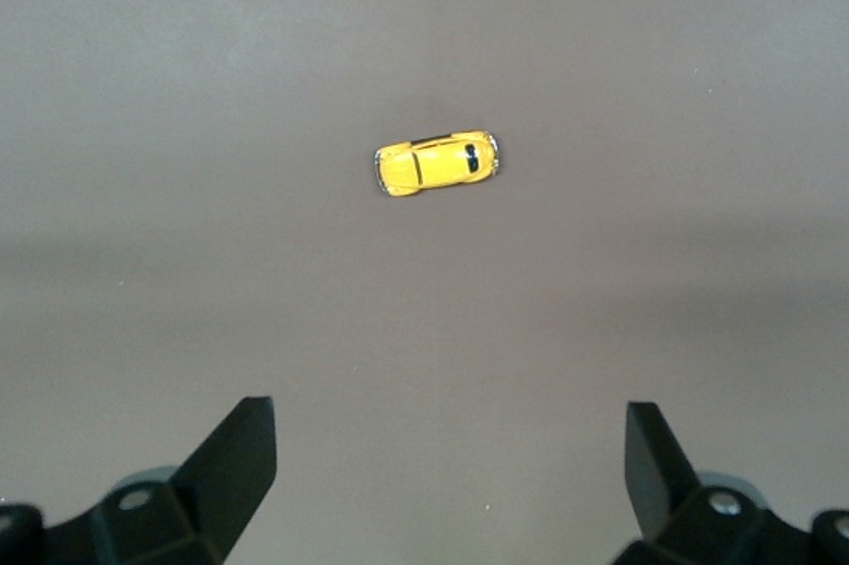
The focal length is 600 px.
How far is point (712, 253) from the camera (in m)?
0.578
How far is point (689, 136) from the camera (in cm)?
56.1
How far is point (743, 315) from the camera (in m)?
0.586
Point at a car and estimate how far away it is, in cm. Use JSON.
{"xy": [437, 165], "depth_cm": 53.0}
